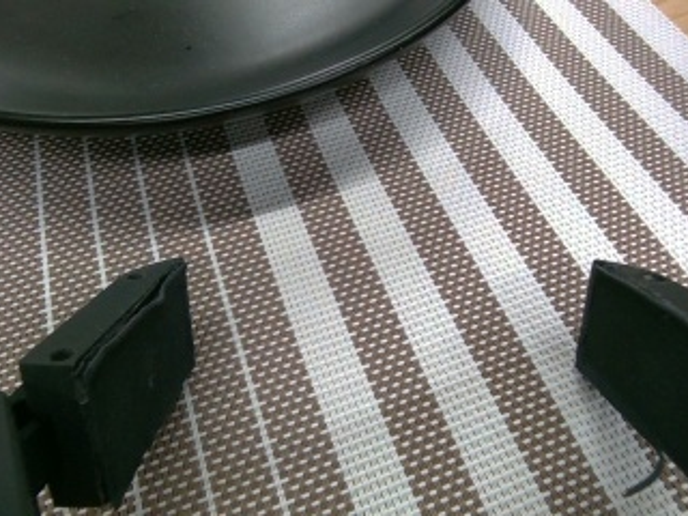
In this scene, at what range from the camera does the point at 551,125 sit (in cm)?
13.2

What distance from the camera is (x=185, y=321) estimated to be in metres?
0.086

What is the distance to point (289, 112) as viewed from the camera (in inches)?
5.26

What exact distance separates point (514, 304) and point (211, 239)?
73 millimetres

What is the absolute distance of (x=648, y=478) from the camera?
0.291 ft

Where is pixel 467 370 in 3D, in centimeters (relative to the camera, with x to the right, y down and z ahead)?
(2.6, 2.4, 9.8)

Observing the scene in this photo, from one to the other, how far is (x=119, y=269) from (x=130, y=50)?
0.223ft

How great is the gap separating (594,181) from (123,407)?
4.71 inches

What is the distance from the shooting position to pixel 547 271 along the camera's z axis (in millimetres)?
110

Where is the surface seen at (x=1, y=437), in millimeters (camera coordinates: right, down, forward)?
(-38, 20, 51)

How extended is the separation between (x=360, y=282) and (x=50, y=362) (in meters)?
0.065

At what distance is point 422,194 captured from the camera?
12.0 cm

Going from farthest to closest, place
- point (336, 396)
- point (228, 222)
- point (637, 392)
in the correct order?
point (228, 222) > point (336, 396) > point (637, 392)

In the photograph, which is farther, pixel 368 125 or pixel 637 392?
pixel 368 125

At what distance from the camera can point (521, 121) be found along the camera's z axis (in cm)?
13.2

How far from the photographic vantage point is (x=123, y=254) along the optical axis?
0.366 feet

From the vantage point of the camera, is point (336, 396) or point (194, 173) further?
point (194, 173)

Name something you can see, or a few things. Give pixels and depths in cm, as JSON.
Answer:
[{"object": "striped placemat", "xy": [373, 216], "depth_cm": 11.7}]
